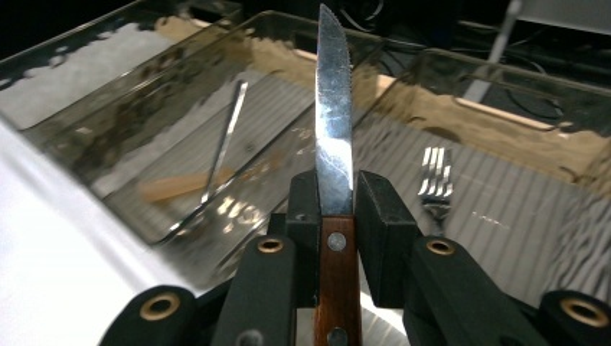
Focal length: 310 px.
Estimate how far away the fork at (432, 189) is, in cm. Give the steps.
Physical span ≈ 2.5 cm
Endpoints: (420, 188), (451, 193)
Apparent span = √((451 − 420)² + (193 − 188)²) = 31 px
Distance from the camera = focal length × physical span / apparent span = 310 × 2.5 / 31 = 25.0 cm
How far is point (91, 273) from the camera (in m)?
0.246
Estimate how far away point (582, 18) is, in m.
1.226
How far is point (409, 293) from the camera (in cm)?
6.9
